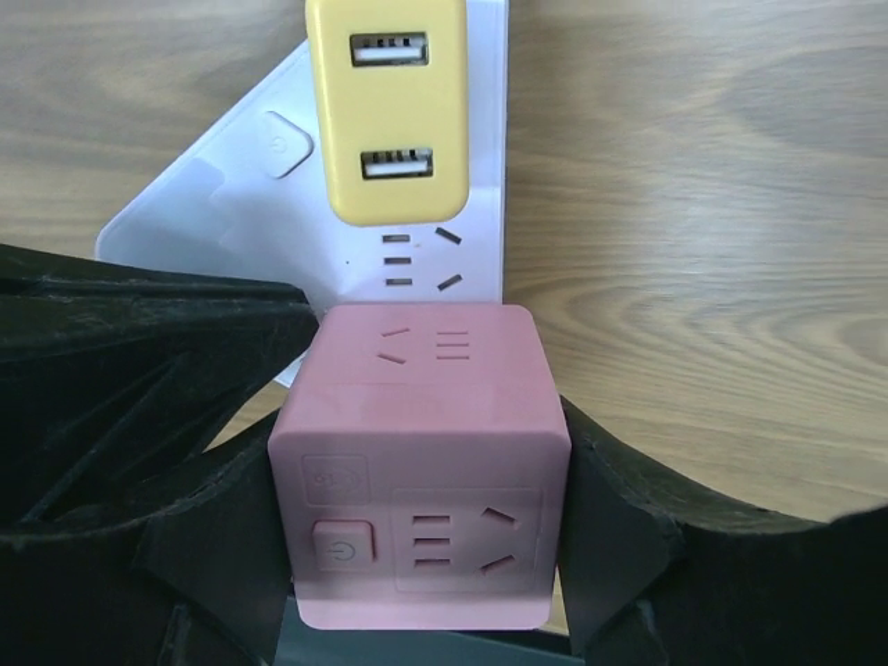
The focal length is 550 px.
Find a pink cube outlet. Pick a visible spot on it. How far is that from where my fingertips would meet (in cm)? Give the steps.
Where the fingertips would meet: at (427, 408), depth ≈ 14.9 cm
Pink cube outlet: at (421, 443), depth ≈ 10.3 cm
Forward = object depth − fingertip depth = 10.3 − 14.9 = -4.6 cm
Right of the fingertips ≈ 0.0 cm
Down from the fingertips ≈ 0.1 cm
Straight-line distance = √(forward² + right² + down²) = √((-4.6)² + 0.0² + 0.1²) = 4.6 cm
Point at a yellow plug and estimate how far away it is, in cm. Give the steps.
Position in the image: (390, 58)
Opposite edges: (318, 113), (466, 111)
Span in pixels = √((466 − 318)² + (113 − 111)²) = 148 px
Real span ≈ 2.8 cm
Distance from the camera = focal length × real span / span in pixels = 550 × 2.8 / 148 = 10.4 cm
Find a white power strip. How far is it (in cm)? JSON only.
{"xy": [239, 208], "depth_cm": 14.2}
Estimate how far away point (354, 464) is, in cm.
10.5
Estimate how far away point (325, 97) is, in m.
0.103
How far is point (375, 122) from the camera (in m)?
0.105
